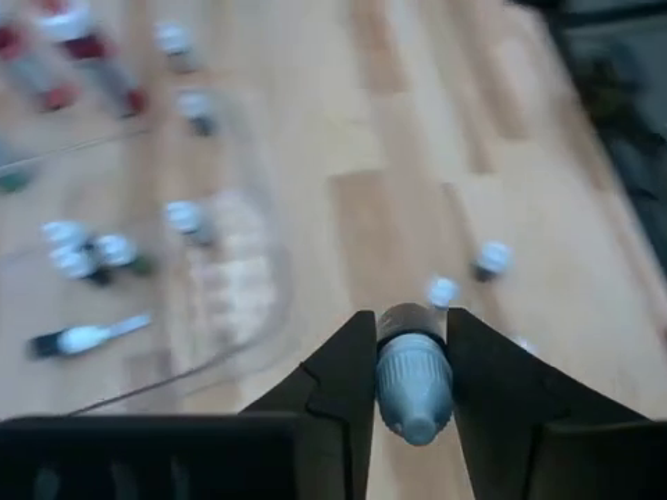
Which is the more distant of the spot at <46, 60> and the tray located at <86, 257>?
I think the spot at <46, 60>.
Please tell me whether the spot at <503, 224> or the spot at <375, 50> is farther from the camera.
The spot at <375, 50>.
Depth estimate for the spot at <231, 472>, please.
Somewhere near 0.037 meters.
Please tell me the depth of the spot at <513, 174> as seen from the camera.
Roughly 0.370 meters from the viewpoint.
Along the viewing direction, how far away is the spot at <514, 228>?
0.353 meters.
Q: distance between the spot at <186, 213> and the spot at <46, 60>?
About 0.204 meters.
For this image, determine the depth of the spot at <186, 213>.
About 0.326 meters from the camera.
